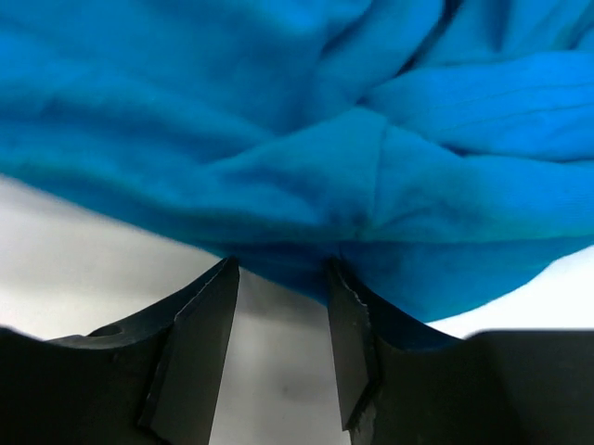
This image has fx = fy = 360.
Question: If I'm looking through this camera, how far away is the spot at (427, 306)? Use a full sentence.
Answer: Relative to the camera, the spot at (427, 306) sits at a depth of 13.9 centimeters.

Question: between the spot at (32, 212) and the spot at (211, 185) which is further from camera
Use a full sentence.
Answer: As for the spot at (32, 212) and the spot at (211, 185), the farther away is the spot at (32, 212).

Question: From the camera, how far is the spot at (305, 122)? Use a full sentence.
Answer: Along the camera's viewing axis, the spot at (305, 122) is 14.6 centimeters out.

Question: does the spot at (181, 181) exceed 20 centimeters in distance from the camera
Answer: no

